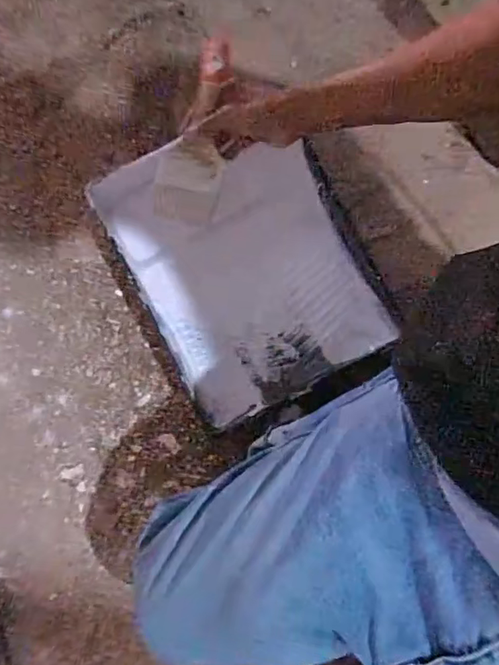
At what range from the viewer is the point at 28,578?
1.996 feet

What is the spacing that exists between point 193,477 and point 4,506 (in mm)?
232

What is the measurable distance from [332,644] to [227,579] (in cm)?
9.4

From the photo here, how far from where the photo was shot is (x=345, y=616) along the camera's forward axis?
1.291 ft

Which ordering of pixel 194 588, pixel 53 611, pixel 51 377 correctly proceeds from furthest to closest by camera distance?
pixel 51 377 → pixel 53 611 → pixel 194 588

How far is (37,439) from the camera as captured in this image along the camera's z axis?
2.121 feet

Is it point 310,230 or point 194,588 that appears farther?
point 310,230

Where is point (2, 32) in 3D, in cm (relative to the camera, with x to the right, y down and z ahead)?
(-38.3, -46.6, 79.6)

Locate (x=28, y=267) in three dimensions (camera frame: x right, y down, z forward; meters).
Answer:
(-0.304, -0.089, 0.704)

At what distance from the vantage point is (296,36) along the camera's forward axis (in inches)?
31.68

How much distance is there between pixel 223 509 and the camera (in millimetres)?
451

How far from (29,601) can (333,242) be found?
57.4 centimetres

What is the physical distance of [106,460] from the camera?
650 millimetres

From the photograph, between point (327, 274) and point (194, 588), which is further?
point (327, 274)

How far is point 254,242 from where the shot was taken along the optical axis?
0.676 m

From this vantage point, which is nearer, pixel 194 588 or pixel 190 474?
pixel 194 588

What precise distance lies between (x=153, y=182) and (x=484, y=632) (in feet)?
1.879

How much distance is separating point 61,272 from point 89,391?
0.170 meters

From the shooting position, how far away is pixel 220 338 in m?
0.668

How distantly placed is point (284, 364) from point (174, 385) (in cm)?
14.5

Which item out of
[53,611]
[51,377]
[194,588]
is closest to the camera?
[194,588]

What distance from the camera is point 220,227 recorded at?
0.671 metres

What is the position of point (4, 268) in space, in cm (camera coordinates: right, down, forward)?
(-33.3, -8.7, 70.0)
